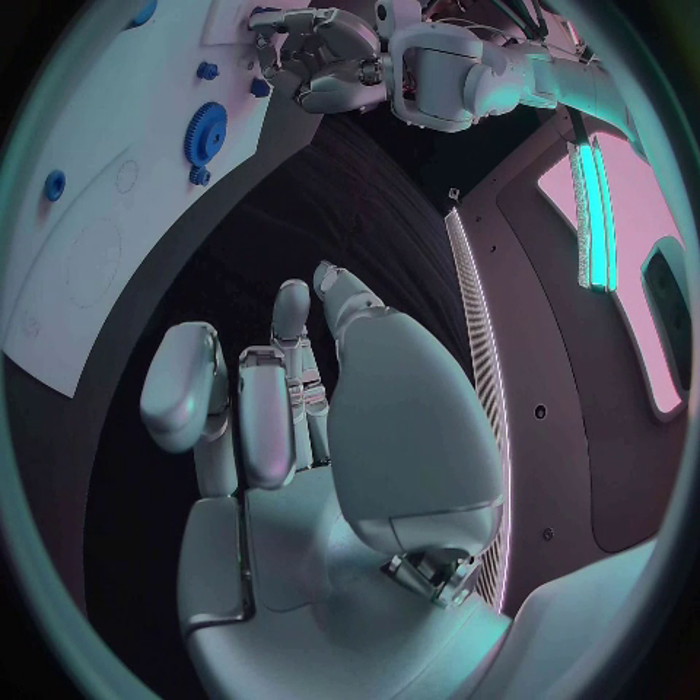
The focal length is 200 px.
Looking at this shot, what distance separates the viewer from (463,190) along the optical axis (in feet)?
7.238

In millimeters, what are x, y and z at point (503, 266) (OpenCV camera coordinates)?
(1523, -642, 1446)

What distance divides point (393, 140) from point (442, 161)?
73.3 cm

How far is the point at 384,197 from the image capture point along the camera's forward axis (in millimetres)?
1378

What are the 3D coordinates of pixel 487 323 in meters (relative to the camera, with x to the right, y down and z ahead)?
(1.238, -0.187, 1.424)

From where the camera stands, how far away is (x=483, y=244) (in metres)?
1.751

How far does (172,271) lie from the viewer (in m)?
0.219

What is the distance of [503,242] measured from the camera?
4.926 feet

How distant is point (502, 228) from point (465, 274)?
2.049ft

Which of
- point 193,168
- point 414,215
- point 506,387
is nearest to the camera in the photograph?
point 193,168

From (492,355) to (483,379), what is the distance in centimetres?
18.3

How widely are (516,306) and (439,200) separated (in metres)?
1.842

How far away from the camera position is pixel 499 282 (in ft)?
4.750

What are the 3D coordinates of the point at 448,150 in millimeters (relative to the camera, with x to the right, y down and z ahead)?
(1445, -2214, 1962)

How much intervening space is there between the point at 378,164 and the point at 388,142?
0.884 metres

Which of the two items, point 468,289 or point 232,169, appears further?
point 468,289

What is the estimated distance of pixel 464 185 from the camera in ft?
7.111

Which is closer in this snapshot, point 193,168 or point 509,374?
point 193,168

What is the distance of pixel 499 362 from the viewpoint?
4.049ft

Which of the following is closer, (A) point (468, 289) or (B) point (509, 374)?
(B) point (509, 374)

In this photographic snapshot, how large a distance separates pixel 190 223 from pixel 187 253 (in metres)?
0.045

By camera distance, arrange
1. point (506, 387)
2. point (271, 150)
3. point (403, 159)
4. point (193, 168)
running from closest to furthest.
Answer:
point (193, 168)
point (271, 150)
point (506, 387)
point (403, 159)

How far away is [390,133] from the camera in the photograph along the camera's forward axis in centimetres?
199.7
